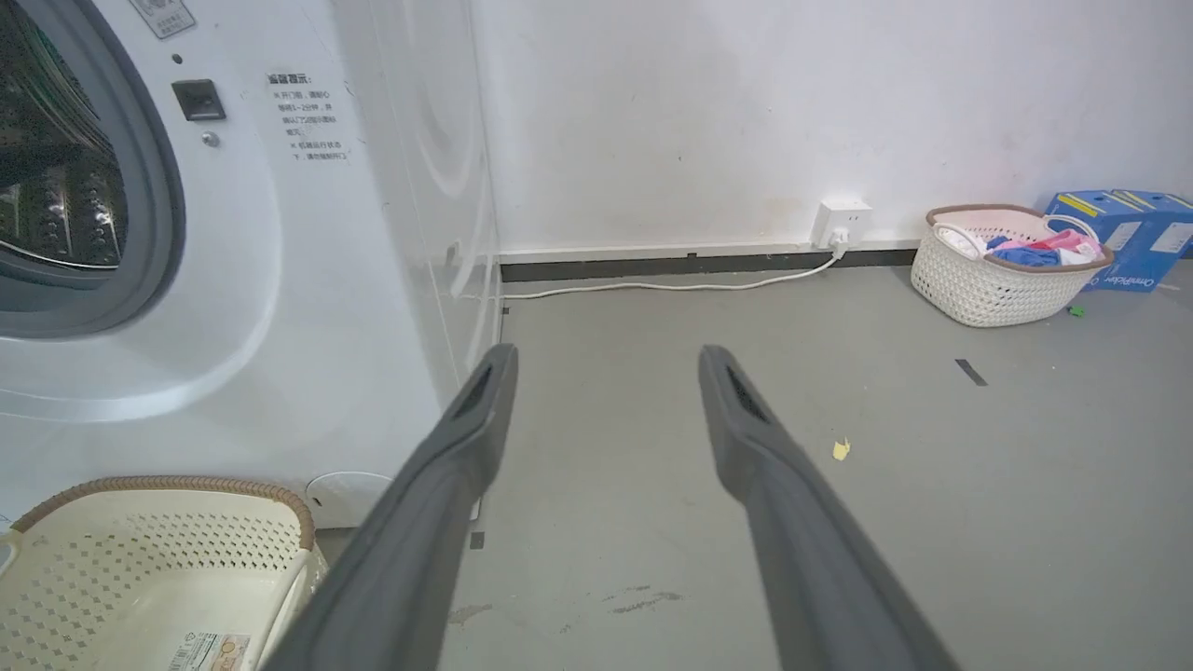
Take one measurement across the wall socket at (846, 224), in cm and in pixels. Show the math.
Real size ≈ 11.3 cm
Endpoints: (814, 224), (870, 224)
Size in pixels = 870 − 814 = 56 px
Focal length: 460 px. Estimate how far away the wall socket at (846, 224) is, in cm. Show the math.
Distance from the camera = focal length × real size ÷ size in pixels = 460 × 11.3 ÷ 56 = 92.8 cm
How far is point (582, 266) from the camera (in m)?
0.936
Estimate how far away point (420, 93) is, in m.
0.363
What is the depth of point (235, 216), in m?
0.296
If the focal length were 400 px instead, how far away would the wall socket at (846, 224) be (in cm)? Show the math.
Distance from the camera = focal length × real size ÷ size in pixels = 400 × 11.3 ÷ 56 = 80.7 cm
